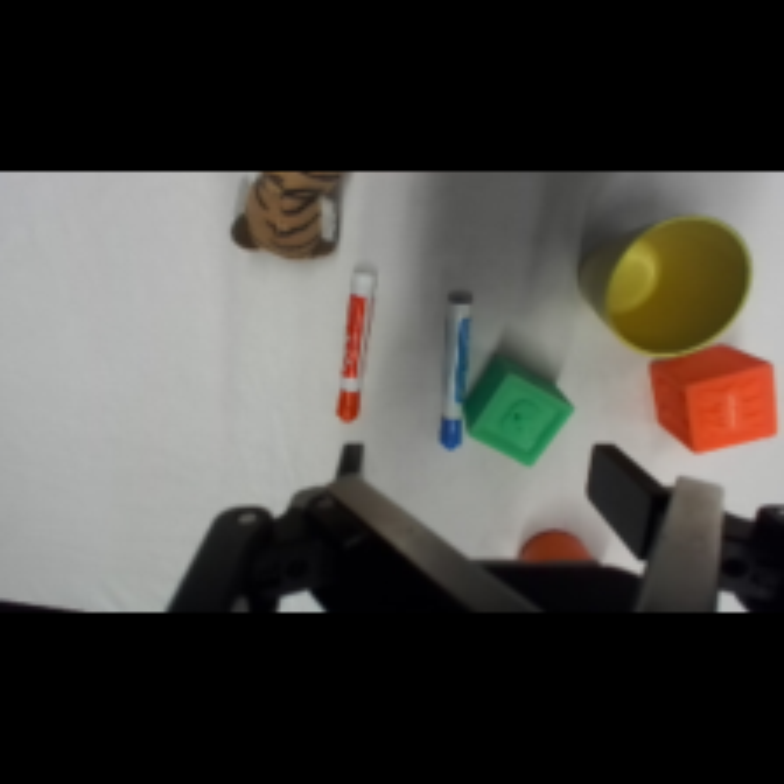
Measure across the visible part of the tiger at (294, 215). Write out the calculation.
Real size ≈ 6.4 cm
Opposite edges: (239, 215), (337, 215)
Size in the image = 337 - 239 = 98 px
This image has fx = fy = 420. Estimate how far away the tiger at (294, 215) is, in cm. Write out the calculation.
Distance from the camera = focal length * real size / size in the image = 420 * 6.4 / 98 = 27.4 cm
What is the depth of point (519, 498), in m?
0.382
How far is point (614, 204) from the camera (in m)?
0.299
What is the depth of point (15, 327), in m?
0.359
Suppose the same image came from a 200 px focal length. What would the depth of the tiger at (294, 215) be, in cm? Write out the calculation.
Distance from the camera = focal length * real size / size in the image = 200 * 6.4 / 98 = 13.1 cm
